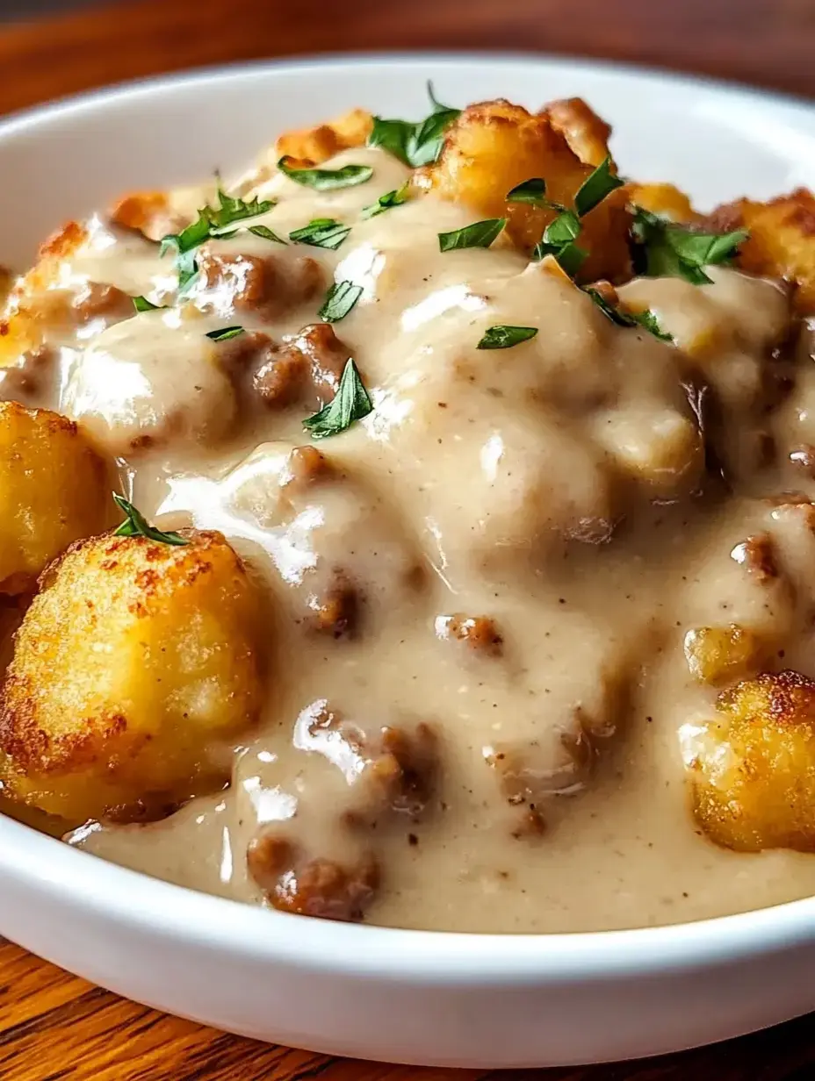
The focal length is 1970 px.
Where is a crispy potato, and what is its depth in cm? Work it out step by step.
Pixel: (518, 159)
Edge pixels: (447, 131), (629, 256)
Span in the image = √((629 − 447)² + (256 − 131)²) = 221 px
True span ≈ 4.0 cm
Distance = focal length × true span ÷ span in the image = 1970 × 4.0 ÷ 221 = 35.7 cm
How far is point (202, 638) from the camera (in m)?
0.294
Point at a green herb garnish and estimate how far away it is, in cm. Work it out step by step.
Pixel: (681, 247)
Edge pixels: (634, 238), (734, 255)
Span in the image = √((734 − 634)² + (255 − 238)²) = 101 px
True span ≈ 1.9 cm
Distance = focal length × true span ÷ span in the image = 1970 × 1.9 ÷ 101 = 37.1 cm
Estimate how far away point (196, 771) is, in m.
0.298
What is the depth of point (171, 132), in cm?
47.3
